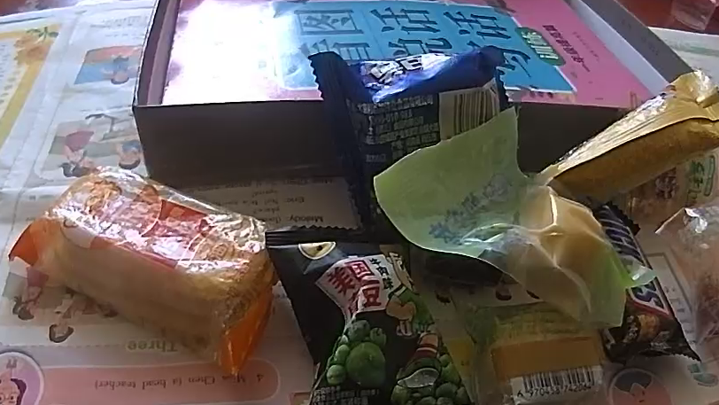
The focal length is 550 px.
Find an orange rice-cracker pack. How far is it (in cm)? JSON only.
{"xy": [181, 266], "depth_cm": 16.4}
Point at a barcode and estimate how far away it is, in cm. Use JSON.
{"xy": [467, 110], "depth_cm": 18.3}
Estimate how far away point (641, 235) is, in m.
0.223
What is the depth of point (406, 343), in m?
0.158
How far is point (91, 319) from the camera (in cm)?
17.7
